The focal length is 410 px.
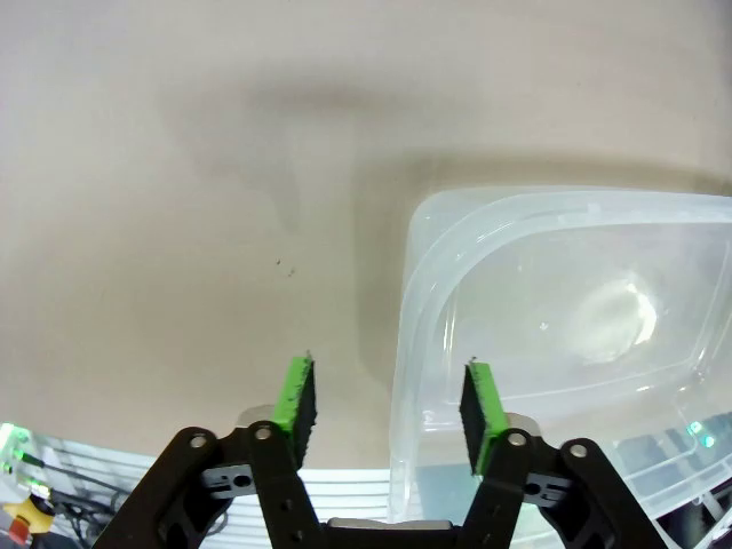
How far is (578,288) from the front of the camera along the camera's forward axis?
22.5 centimetres

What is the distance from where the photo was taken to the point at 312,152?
18.1cm

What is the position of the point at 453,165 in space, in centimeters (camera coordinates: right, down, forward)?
(4.2, -5.5, 19.0)

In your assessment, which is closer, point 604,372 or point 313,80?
point 313,80

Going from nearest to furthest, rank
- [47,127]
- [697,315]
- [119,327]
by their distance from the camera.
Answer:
1. [47,127]
2. [119,327]
3. [697,315]

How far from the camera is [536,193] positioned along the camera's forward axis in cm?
19.7

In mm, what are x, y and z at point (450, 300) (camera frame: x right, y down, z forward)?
(45, 11, 219)

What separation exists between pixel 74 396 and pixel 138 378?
0.206 feet

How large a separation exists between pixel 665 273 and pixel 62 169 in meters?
0.365

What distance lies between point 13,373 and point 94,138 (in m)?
0.190

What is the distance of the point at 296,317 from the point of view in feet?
0.715

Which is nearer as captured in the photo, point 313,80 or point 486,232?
point 313,80

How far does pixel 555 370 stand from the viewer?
251 millimetres

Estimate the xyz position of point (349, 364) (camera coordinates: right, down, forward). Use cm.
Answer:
(-1.0, 4.8, 23.5)

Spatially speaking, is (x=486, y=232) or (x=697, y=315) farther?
(x=697, y=315)

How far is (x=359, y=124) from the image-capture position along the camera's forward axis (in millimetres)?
178

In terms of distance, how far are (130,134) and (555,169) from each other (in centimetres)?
21.2

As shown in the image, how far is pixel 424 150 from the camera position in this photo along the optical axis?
18.6 cm

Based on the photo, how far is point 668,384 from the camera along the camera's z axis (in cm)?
27.8

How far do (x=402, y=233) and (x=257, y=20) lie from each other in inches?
4.83

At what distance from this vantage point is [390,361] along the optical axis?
0.776 ft

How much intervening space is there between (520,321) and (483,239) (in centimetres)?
6.2

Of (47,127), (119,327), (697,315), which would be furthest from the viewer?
(697,315)
